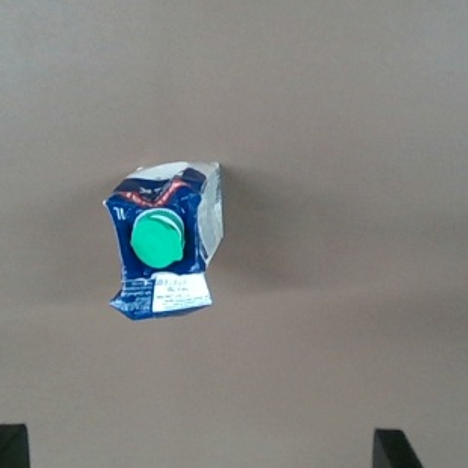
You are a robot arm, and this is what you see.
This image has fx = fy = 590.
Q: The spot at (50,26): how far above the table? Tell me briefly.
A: The spot at (50,26) is 0.000 m above the table.
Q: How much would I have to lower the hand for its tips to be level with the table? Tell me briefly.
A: To bring its tips level with the table, the hand must descend 0.384 m.
